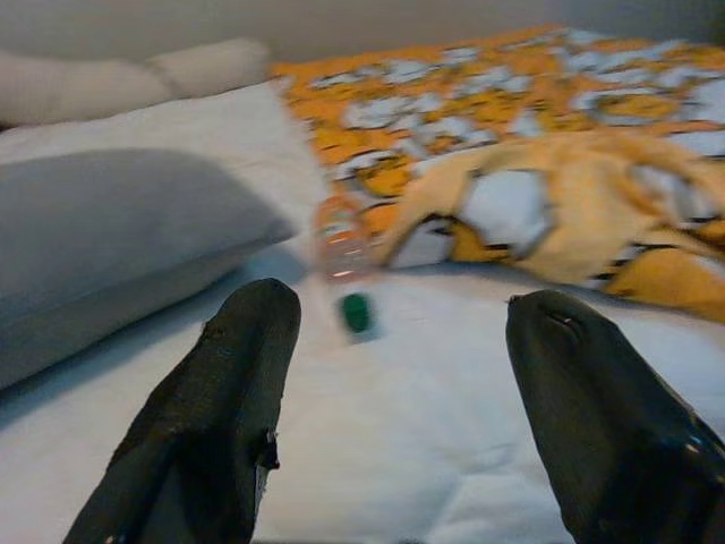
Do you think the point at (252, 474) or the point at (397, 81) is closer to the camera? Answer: Weighing the point at (252, 474) against the point at (397, 81) for camera distance, the nearer is the point at (252, 474).
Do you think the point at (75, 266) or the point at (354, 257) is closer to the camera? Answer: Weighing the point at (75, 266) against the point at (354, 257) for camera distance, the nearer is the point at (75, 266).
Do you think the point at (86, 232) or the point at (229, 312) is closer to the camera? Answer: Weighing the point at (86, 232) against the point at (229, 312) for camera distance, the nearer is the point at (229, 312).
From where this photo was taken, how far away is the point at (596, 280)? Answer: The point at (596, 280) lies at roughly 15.1 inches from the camera.
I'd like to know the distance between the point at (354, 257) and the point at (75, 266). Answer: Taking depth into account, the point at (354, 257) and the point at (75, 266) are 9.2 inches apart.
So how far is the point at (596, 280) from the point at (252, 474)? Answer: The 3D distance between the point at (596, 280) and the point at (252, 474) comes to 14.9 inches.
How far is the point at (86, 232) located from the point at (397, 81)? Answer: Measured point to point, the point at (86, 232) and the point at (397, 81) are 31.3 inches apart.
